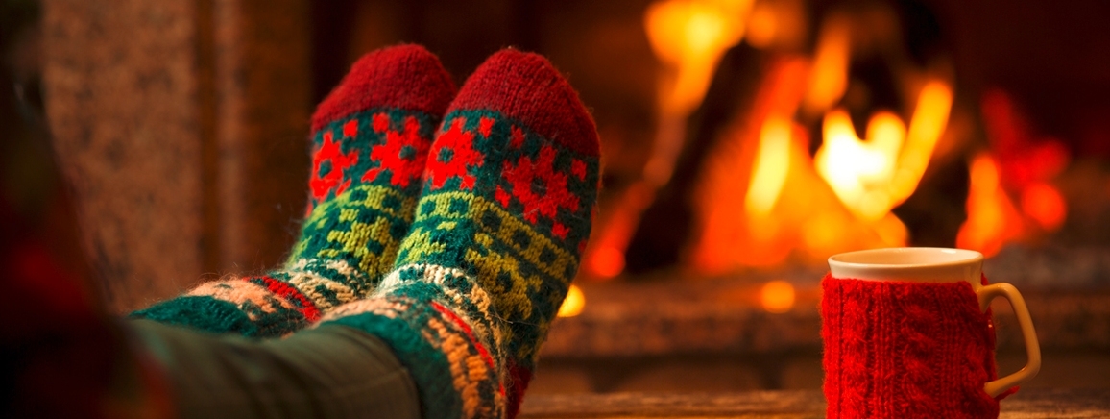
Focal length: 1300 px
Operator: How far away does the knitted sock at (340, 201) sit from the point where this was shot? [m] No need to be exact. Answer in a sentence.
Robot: In camera coordinates, the knitted sock at (340, 201) has a depth of 0.88 m.
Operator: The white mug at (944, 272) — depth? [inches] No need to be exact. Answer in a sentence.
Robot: The white mug at (944, 272) sits 25 in from the camera.
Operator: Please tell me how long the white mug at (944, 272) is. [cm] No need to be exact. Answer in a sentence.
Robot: Measured along its longest side, the white mug at (944, 272) is about 11 cm.
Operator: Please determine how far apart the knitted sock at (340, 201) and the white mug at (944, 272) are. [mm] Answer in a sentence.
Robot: The segment joining the knitted sock at (340, 201) and the white mug at (944, 272) has a length of 414 mm.
